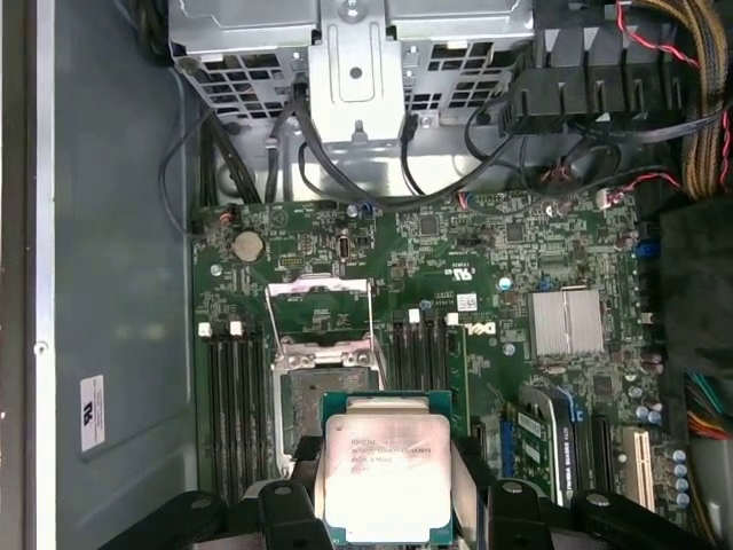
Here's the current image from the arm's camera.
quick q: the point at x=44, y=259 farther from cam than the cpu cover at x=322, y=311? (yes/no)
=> no
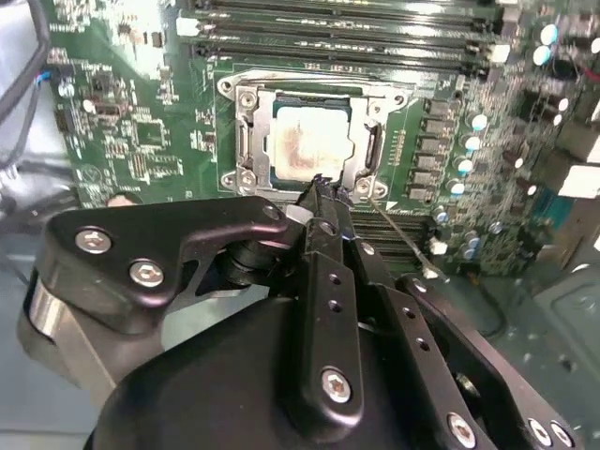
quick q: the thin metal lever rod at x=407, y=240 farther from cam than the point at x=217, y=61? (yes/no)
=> yes
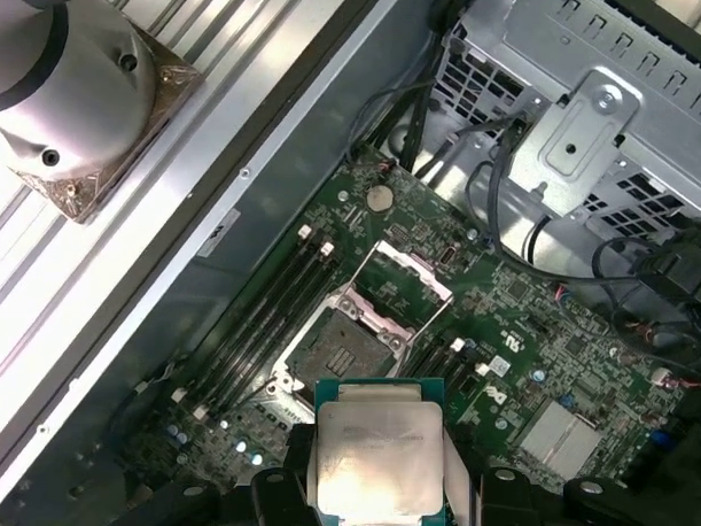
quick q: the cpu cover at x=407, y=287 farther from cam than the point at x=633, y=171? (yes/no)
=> yes
